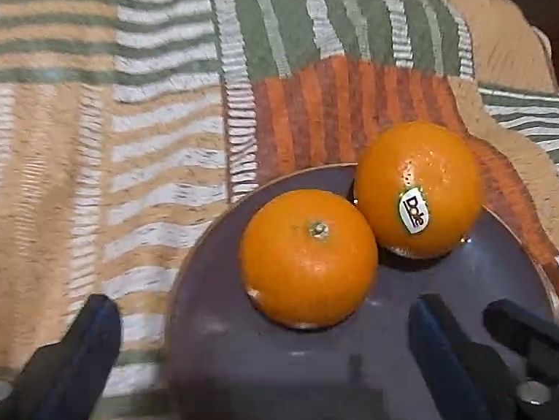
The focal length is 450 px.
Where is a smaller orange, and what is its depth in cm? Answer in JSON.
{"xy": [308, 257], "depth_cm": 18.7}
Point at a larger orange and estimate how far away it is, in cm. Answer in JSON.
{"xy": [419, 190], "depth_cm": 19.5}
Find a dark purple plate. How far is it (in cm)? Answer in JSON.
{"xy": [338, 412], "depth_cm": 18.3}
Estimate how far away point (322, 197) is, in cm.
20.3
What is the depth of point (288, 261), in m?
0.187
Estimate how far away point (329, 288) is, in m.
0.186
